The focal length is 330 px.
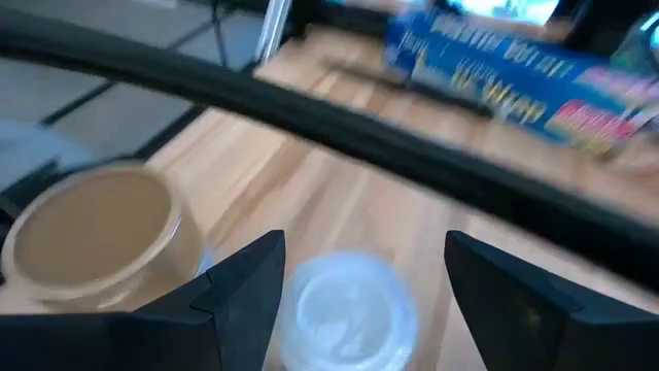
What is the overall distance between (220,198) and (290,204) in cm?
5.8

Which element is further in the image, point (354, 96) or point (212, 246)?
point (354, 96)

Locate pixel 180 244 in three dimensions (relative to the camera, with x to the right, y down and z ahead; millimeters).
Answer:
(-57, 21, 123)

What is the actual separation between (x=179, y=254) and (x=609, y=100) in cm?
34.3

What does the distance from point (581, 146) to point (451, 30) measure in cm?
17.2

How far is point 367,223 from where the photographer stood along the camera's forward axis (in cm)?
25.7

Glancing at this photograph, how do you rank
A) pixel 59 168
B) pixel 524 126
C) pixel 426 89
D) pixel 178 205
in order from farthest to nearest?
pixel 426 89, pixel 524 126, pixel 59 168, pixel 178 205

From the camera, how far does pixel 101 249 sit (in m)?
0.113

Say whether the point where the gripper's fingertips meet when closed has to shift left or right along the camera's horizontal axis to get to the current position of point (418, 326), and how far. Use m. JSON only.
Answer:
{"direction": "right", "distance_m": 0.041}

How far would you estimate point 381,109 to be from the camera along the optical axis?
1.172 ft

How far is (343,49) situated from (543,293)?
1.411 feet

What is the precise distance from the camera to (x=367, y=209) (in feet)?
0.875

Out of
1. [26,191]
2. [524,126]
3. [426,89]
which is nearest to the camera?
[26,191]

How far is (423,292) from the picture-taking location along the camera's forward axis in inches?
8.70

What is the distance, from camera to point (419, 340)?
0.200 metres

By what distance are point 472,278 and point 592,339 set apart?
0.036m

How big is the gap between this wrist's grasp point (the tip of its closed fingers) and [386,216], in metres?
0.156

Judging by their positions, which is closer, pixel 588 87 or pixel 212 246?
pixel 212 246

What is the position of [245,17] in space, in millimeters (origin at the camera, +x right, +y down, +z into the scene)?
(-139, -264, 514)

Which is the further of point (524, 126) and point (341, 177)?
point (524, 126)

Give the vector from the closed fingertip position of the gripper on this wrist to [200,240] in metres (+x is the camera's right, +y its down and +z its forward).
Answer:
(-0.067, 0.004, 0.030)

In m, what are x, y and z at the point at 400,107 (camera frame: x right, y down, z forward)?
(0.070, -0.086, 0.361)

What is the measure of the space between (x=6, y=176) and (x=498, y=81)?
1.356 ft

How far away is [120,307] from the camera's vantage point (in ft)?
0.367

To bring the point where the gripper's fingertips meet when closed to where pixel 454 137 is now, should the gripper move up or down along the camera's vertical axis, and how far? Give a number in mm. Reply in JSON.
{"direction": "up", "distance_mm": 67}

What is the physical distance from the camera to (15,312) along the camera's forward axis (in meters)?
0.206

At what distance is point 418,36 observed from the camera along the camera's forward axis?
0.368 meters
